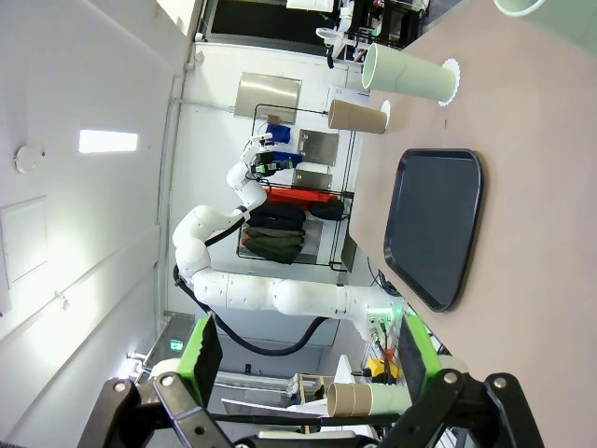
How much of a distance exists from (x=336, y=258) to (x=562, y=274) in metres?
4.332

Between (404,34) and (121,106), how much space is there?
2.815 metres

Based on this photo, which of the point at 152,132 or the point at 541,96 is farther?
the point at 152,132

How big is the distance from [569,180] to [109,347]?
399.6 centimetres

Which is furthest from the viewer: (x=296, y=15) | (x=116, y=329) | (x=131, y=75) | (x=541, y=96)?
(x=296, y=15)

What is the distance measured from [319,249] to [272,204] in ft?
3.076

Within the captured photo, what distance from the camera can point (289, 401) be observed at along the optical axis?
11.384 feet

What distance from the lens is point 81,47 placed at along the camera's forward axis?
1.946 meters

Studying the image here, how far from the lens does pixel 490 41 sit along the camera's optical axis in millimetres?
407

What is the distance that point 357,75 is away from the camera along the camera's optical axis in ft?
13.354

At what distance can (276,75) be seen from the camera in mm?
4075

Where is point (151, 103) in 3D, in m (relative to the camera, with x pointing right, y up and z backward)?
(-1.756, 1.564, -3.467)

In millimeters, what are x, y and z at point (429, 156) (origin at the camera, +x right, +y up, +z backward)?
(251, 157, -616)

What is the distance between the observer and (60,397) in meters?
2.182

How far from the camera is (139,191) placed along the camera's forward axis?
11.777 feet

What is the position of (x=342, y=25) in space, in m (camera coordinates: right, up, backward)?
(0.373, 1.906, -2.617)

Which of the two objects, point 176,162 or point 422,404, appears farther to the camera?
point 176,162

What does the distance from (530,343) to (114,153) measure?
3.454m

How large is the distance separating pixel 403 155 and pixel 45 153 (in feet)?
7.886

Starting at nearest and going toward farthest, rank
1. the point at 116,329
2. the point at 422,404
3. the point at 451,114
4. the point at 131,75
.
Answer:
1. the point at 422,404
2. the point at 451,114
3. the point at 131,75
4. the point at 116,329

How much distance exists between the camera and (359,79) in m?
4.090

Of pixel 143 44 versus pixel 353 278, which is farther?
pixel 353 278

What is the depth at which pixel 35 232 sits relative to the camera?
188.7 centimetres
